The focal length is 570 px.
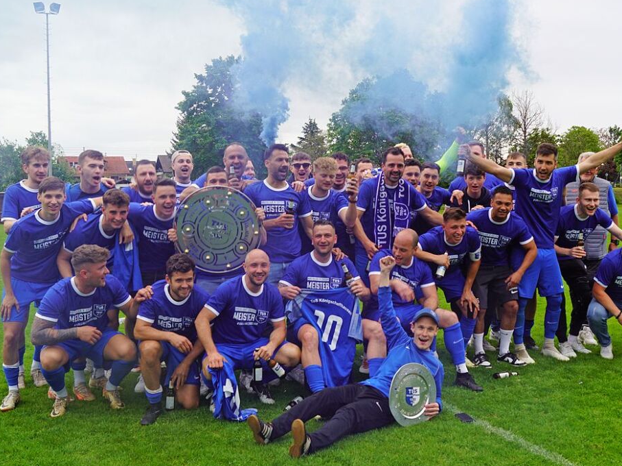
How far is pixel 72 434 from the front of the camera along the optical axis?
4.47 metres

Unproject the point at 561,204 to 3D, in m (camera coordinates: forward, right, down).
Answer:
(6.54, 2.90, -0.33)

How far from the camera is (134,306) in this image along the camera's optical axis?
5234mm

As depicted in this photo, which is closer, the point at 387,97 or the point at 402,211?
the point at 402,211

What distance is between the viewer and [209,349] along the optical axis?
189 inches

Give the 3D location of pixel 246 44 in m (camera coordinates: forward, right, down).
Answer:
(20.98, -2.36, -6.89)

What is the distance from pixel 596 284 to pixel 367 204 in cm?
281

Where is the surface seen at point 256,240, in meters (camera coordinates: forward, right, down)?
(5.57, -0.53, 0.07)

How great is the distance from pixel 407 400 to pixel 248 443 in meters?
1.28

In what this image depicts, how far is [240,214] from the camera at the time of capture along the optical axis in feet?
18.1

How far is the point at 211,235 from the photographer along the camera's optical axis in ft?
18.0

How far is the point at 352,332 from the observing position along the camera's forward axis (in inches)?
210

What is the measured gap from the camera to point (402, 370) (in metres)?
4.38

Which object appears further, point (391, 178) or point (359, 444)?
point (391, 178)

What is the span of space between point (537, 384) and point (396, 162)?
259 centimetres

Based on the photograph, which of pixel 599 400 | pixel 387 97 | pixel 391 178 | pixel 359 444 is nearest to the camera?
pixel 359 444

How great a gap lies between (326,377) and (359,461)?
1273 millimetres

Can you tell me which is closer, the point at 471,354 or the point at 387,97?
the point at 471,354

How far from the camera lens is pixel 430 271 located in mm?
5629

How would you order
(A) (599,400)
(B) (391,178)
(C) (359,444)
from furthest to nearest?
(B) (391,178)
(A) (599,400)
(C) (359,444)

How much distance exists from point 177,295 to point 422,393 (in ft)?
7.31

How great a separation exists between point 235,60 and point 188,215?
120 ft

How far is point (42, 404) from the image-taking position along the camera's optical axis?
5.18 metres
